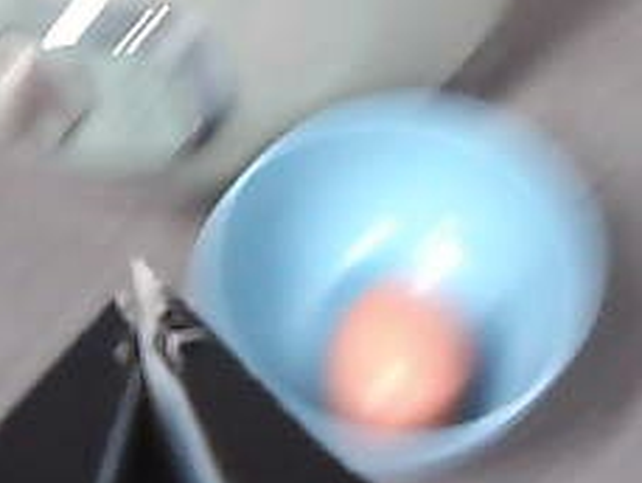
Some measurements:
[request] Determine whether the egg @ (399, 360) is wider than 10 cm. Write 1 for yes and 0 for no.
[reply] 0
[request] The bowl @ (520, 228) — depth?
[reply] It's 0.420 m away.
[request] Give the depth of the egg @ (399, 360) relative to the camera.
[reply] The depth is 0.393 m.
